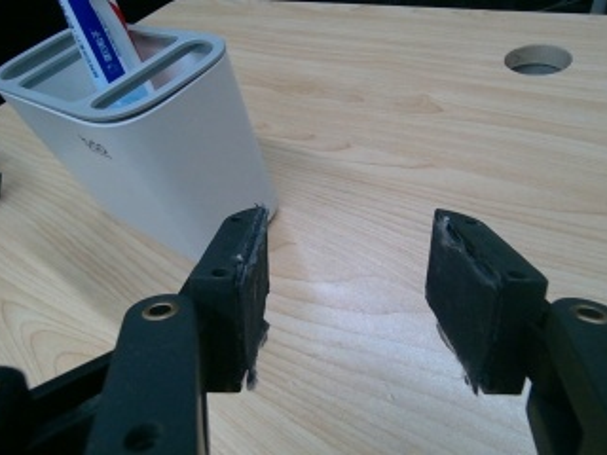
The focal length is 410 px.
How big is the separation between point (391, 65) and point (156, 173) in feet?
0.85

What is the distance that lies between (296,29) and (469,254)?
44.8 centimetres

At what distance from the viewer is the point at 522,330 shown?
0.240 ft

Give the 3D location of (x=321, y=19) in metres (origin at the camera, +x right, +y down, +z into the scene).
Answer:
(0.021, -0.238, 0.469)

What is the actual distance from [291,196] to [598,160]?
194mm

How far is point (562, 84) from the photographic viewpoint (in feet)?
0.99

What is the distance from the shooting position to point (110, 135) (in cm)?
17.9

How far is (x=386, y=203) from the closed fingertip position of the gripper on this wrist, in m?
0.16

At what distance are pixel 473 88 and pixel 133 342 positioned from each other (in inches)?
12.97

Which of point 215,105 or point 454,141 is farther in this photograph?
point 454,141

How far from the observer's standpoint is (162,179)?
20.0 centimetres

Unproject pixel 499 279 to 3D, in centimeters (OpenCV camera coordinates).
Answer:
(3.5, 0.9, 7.2)

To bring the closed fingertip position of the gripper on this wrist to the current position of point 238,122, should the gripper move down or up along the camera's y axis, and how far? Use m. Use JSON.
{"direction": "up", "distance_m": 0.061}

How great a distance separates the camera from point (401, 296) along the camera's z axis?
0.708 feet

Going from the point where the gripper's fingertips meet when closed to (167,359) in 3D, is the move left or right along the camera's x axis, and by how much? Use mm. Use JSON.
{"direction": "left", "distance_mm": 31}

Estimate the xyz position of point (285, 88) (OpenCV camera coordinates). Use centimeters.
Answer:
(-1.6, -13.0, 38.4)

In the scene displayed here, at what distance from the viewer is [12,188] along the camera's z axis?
374mm

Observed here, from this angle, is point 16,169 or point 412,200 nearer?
point 412,200

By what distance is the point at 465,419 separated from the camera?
0.562 feet

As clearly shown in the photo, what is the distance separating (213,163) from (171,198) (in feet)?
0.09

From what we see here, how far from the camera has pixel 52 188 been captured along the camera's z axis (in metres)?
0.36

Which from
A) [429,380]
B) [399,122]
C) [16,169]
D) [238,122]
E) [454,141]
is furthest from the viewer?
[16,169]

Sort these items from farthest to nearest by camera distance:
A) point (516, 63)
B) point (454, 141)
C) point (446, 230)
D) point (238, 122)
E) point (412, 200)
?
point (516, 63), point (454, 141), point (412, 200), point (238, 122), point (446, 230)

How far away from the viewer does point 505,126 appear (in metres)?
0.28

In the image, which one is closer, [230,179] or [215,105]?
[215,105]

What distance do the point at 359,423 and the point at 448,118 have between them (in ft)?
0.73

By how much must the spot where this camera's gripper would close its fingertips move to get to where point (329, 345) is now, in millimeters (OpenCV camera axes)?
(1, 53, 95)
